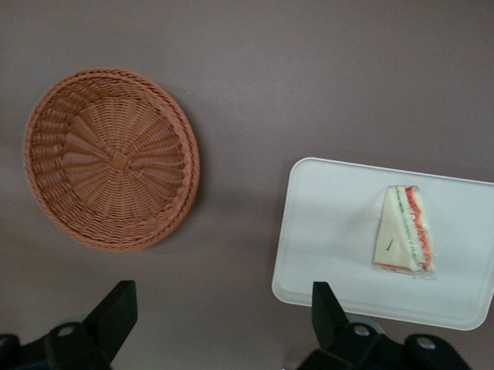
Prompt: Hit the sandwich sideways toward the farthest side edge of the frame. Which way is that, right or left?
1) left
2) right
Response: 1) left

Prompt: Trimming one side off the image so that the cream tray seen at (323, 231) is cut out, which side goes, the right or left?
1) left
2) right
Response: 2) right

